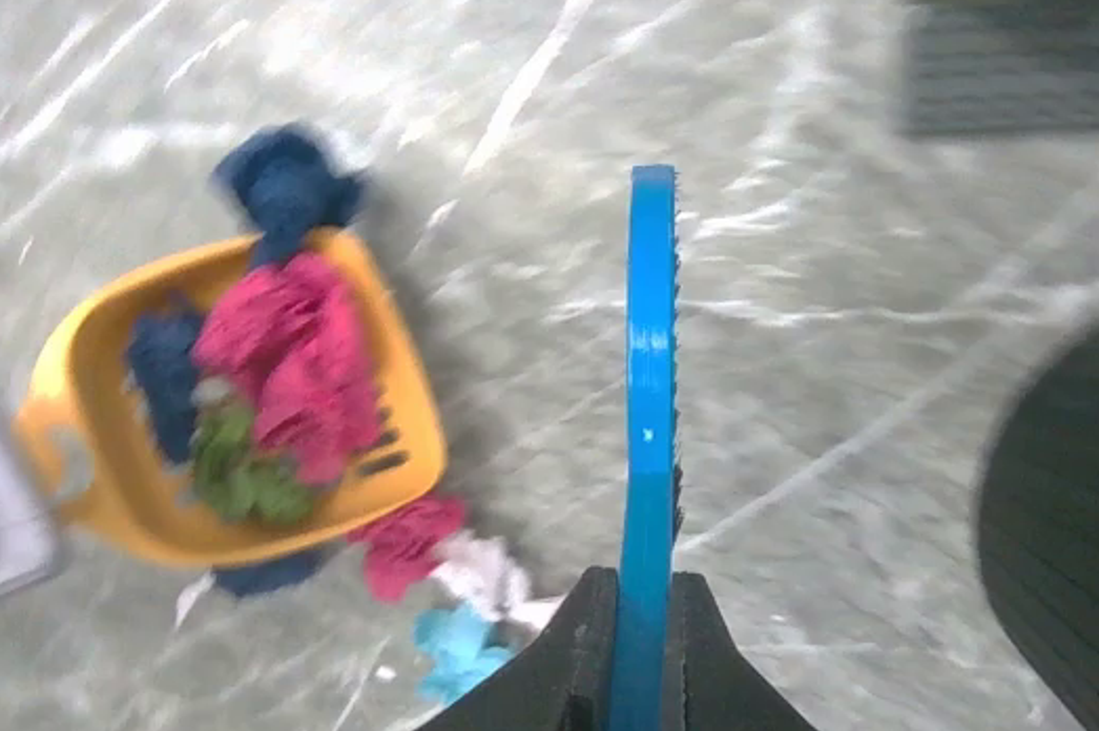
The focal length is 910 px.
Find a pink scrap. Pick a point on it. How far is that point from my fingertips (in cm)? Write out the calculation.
Where the fingertips would meet: pixel (647, 585), depth ≈ 14.9 cm
Pink scrap: pixel (278, 343), depth ≈ 29.9 cm
Ahead = object depth - fingertip depth = 29.9 - 14.9 = 15.0 cm
Right of the fingertips ≈ -12.7 cm
Down from the fingertips ≈ -6.0 cm
Total distance = √(ahead² + right² + down²) = √(15.0² + (-12.7)² + (-6.0)²) = 20.5 cm
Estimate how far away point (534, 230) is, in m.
0.364
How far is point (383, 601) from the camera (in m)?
0.389
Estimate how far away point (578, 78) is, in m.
0.355
